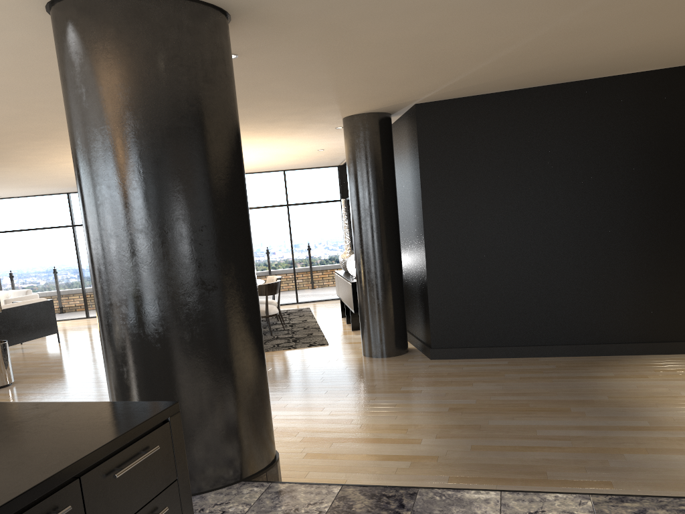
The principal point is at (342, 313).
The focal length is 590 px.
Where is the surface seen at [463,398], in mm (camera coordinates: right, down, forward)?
(1045, 730, 5081)

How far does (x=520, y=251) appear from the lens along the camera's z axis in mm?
6116

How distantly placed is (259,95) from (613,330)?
4.14m

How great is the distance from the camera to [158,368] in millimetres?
3021

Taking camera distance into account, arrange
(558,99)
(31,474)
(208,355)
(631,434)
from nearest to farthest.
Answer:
(31,474) → (208,355) → (631,434) → (558,99)

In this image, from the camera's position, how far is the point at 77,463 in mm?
1429

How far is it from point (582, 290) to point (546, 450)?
2679 mm

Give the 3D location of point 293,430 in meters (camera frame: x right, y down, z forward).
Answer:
(-0.39, 0.92, 4.68)

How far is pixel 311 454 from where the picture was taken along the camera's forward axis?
4.14m

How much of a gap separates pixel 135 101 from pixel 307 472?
2411mm

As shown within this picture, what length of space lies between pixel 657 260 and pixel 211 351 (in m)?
4.69

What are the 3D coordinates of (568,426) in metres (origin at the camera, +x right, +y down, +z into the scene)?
(1.62, 0.81, 4.23)

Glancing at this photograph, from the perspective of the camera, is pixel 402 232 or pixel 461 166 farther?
pixel 402 232

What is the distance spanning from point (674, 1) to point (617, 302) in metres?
3.04

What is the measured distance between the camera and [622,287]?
233 inches

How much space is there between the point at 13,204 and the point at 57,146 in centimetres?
687

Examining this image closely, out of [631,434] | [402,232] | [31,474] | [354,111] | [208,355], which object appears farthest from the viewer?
[402,232]

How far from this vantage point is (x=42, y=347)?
969cm

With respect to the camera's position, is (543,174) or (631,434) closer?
(631,434)

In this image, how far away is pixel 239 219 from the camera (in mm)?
3211

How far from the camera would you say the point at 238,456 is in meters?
3.25

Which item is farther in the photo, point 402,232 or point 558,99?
point 402,232

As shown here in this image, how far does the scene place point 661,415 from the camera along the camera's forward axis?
4.28m
